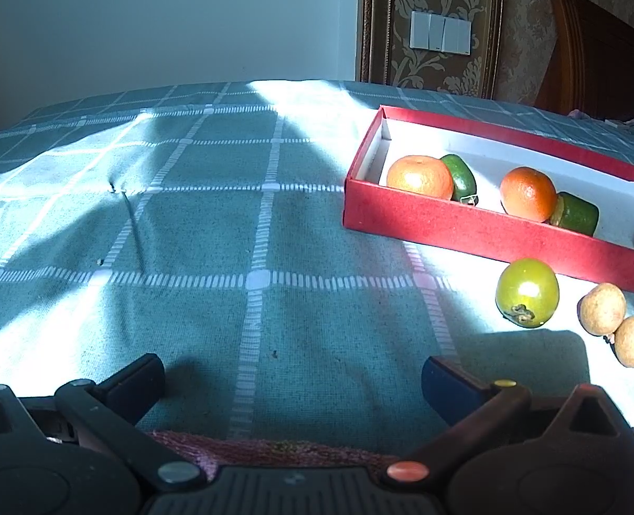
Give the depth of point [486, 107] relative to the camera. 567mm.
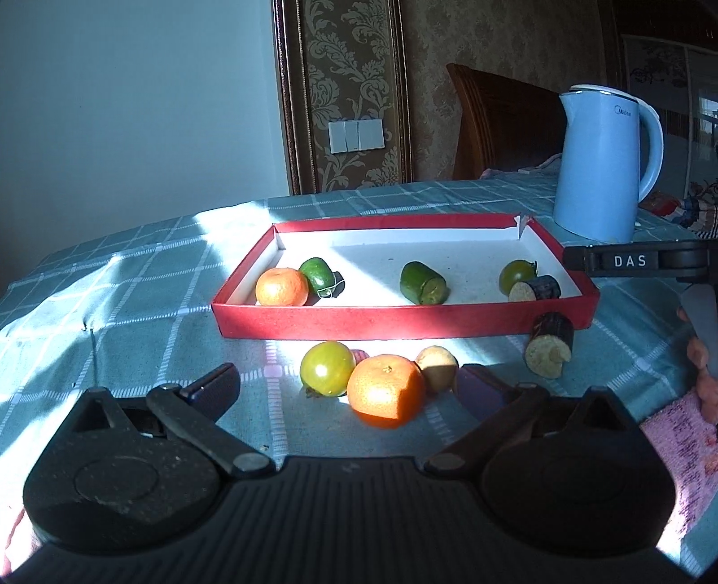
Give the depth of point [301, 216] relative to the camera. 545mm.
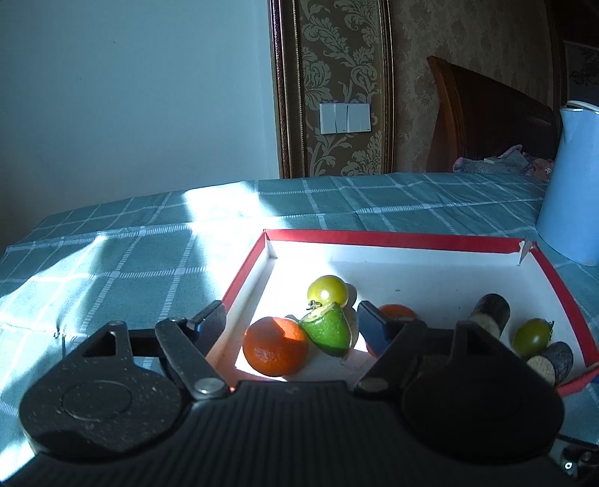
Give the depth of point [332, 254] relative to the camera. 298mm.
